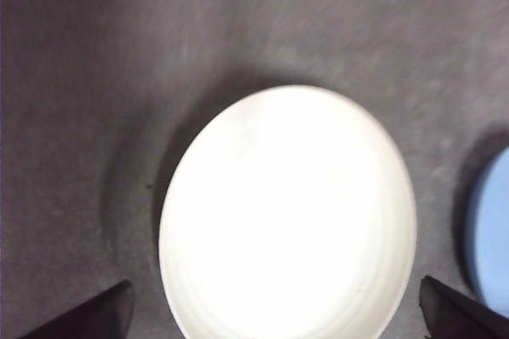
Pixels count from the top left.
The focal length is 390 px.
<question>The blue plate at (x=506, y=221), relative to the gripper: left side or right side?
Options: left | right</question>
<answer>right</answer>
<question>how far sideways is the white plate at (x=288, y=233) from the tool tip</question>
<answer>right by 0.6 cm</answer>
